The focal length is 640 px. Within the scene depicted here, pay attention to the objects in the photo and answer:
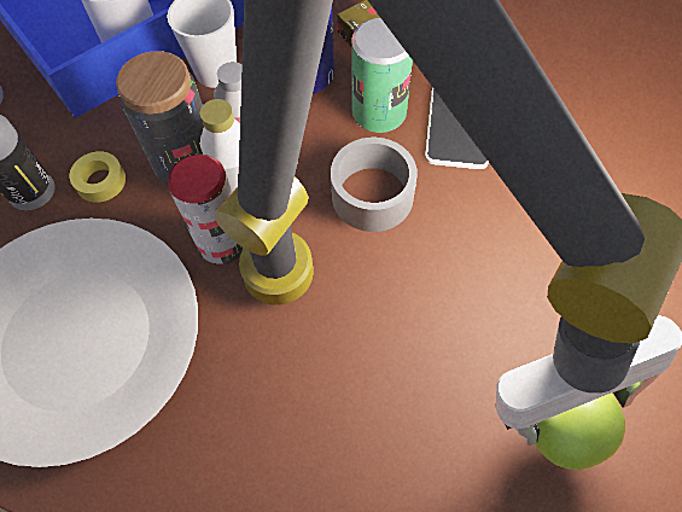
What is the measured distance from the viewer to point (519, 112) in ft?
0.913

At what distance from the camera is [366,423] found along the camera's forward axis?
2.013 feet

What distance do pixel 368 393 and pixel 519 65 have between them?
16.45 inches

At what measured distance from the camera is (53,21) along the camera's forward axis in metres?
0.854

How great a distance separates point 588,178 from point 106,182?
22.25 inches

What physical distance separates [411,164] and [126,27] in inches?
15.14

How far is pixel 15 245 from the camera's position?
681 mm

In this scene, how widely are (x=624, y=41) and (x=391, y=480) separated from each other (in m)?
0.626

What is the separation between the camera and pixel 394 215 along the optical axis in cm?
68.4

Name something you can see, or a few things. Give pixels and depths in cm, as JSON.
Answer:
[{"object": "jar", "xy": [162, 108], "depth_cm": 61.2}, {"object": "plate", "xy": [65, 342], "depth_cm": 65.2}, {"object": "can", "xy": [379, 77], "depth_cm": 67.8}]

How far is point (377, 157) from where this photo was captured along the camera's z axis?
28.50 inches

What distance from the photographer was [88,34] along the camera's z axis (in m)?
0.842

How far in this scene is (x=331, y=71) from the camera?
0.782 metres

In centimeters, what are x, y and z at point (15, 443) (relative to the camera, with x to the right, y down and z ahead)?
(-29.9, 17.2, 59.5)

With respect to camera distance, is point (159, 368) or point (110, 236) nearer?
point (159, 368)

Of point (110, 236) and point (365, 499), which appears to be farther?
point (110, 236)

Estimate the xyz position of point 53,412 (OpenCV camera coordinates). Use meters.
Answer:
(-0.275, 0.150, 0.620)
